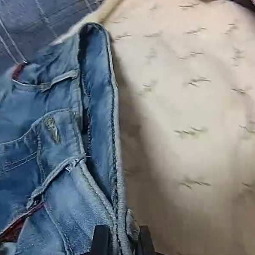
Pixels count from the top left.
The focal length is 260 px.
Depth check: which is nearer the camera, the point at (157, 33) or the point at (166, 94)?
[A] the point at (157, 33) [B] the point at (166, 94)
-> B
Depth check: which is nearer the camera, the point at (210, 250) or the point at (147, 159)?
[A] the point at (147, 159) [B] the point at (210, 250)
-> B
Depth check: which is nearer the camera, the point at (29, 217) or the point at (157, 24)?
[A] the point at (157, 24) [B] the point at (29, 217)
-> B
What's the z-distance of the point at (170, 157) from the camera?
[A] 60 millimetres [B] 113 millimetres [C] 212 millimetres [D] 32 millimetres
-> C
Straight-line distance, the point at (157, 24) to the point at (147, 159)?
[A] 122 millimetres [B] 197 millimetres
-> B
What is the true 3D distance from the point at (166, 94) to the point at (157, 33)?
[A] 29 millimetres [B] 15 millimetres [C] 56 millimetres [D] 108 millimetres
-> D
